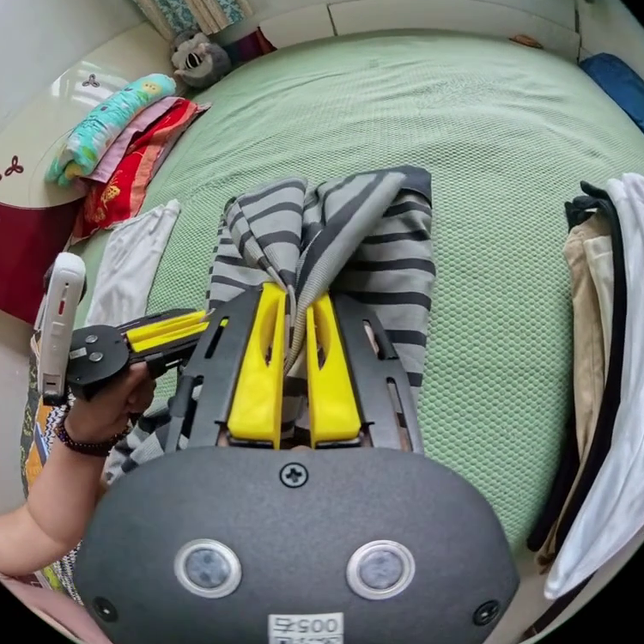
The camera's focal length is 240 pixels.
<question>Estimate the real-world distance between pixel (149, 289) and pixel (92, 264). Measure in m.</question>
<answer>0.439 meters.</answer>
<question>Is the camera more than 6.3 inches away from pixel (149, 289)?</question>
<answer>Yes.</answer>
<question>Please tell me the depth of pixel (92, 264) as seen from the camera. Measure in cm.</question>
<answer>52.8 centimeters.</answer>
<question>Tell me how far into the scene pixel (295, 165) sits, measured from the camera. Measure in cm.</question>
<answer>36.9 centimeters.</answer>
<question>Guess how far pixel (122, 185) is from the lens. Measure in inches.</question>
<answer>20.0 inches.</answer>
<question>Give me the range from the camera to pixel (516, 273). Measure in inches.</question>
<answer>8.9 inches.</answer>
